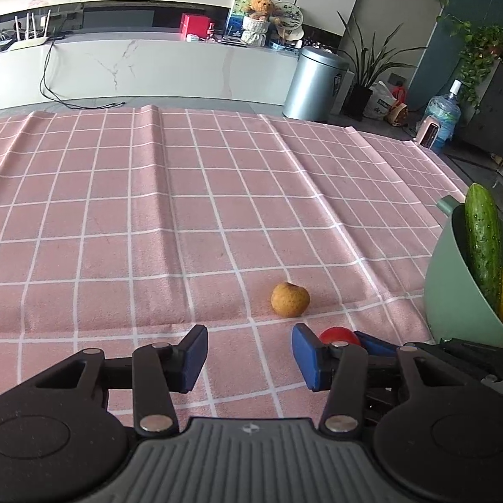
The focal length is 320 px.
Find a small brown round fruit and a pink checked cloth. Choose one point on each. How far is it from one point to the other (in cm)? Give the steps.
Small brown round fruit: at (290, 298), depth ≈ 20.9 cm
Pink checked cloth: at (121, 210), depth ≈ 25.3 cm
Difference across the image ≈ 15.3 cm
Depth difference = 25.3 − 20.9 = 4.4 cm
Distance = √(difference across the image² + depth difference²) = √(15.3² + 4.4²) = 15.9 cm
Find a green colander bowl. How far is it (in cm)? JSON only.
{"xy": [455, 287], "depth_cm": 19.2}
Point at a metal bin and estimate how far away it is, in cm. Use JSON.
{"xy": [313, 82], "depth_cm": 135.5}
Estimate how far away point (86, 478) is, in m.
0.040
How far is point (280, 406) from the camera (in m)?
0.175
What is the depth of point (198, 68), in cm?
135.6
